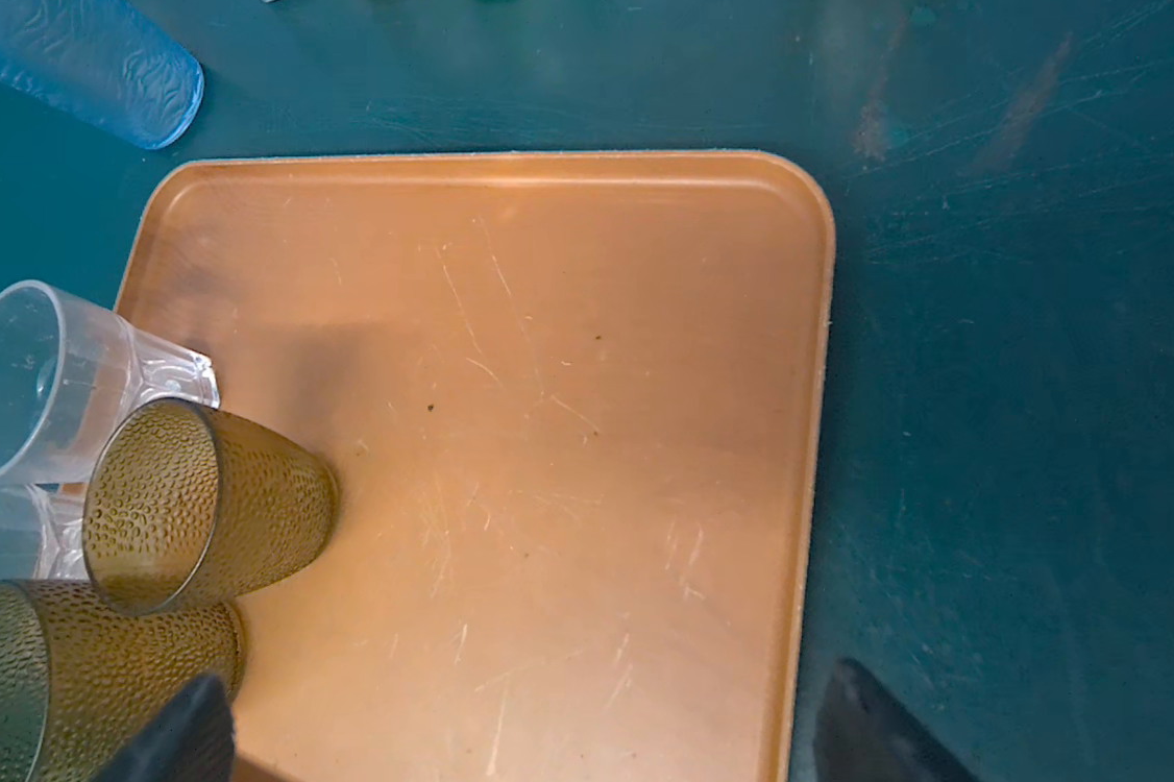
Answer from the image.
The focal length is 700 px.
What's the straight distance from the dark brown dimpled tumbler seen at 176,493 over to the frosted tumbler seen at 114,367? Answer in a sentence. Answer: Measured in 3D, the distance from the dark brown dimpled tumbler seen at 176,493 to the frosted tumbler seen at 114,367 is 6.8 cm.
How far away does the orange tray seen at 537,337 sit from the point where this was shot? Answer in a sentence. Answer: Along the camera's viewing axis, the orange tray seen at 537,337 is 29.8 cm out.
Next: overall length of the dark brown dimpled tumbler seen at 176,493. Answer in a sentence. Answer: The estimate for the length of the dark brown dimpled tumbler seen at 176,493 is 9.3 cm.
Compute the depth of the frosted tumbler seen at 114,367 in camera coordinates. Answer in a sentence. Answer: The frosted tumbler seen at 114,367 is at a depth of 31.6 cm.
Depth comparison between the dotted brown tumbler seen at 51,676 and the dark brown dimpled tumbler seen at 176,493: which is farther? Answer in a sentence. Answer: Of the dotted brown tumbler seen at 51,676 and the dark brown dimpled tumbler seen at 176,493, the more distant from the viewpoint is the dark brown dimpled tumbler.
